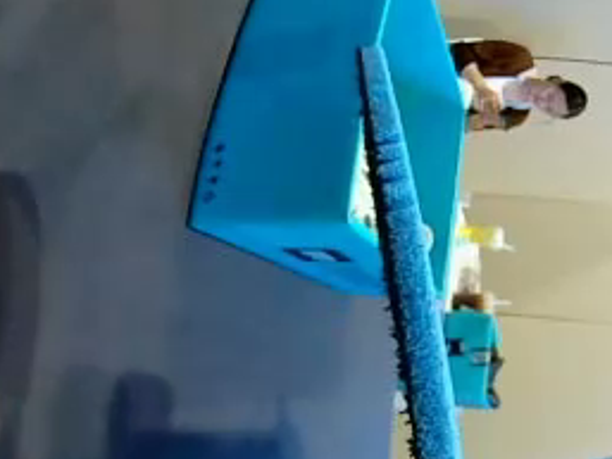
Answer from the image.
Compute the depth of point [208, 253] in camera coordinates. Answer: 42.9 cm
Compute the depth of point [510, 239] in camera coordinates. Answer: 249.7 cm
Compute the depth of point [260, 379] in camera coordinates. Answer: 50.0 cm
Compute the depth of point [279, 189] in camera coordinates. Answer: 37.2 cm
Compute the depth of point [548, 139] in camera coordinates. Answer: 235.7 cm
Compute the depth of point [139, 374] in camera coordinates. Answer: 34.9 cm
